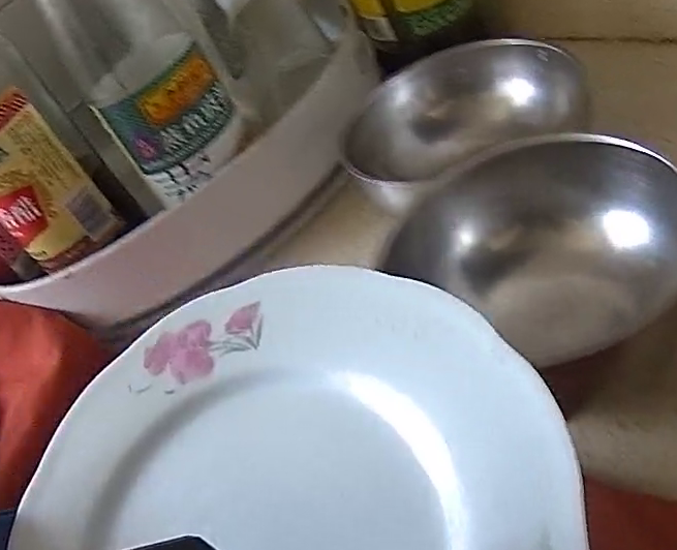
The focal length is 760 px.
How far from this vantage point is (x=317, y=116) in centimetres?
40.7

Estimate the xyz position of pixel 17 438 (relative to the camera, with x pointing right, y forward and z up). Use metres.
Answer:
(-0.169, 0.371, -0.077)

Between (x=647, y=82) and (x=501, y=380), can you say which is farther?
(x=647, y=82)

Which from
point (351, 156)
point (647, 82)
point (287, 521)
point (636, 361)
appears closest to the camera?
point (287, 521)

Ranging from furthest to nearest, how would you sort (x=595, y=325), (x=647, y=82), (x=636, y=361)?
(x=647, y=82) > (x=595, y=325) > (x=636, y=361)

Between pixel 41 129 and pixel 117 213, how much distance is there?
0.067 metres

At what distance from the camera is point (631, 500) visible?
0.714 ft

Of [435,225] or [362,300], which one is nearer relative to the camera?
[362,300]

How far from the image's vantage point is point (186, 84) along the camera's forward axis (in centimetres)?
35.7

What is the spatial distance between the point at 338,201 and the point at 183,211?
0.294ft

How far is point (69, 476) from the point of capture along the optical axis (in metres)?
0.210

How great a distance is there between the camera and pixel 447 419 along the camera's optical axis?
165mm

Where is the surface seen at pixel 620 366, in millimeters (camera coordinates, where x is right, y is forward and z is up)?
(82, 213, -25)

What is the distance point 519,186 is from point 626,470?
112mm

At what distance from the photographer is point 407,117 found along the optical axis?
1.234 ft

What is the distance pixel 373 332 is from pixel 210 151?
21.6 cm

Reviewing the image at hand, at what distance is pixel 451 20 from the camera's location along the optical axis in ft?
1.445

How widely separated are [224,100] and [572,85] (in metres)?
0.168

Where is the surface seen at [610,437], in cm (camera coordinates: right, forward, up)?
(9.2, 24.5, -5.4)

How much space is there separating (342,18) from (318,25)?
1.7cm

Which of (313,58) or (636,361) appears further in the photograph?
(313,58)

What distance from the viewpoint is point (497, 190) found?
0.285 meters

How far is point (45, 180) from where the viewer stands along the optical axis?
1.218ft
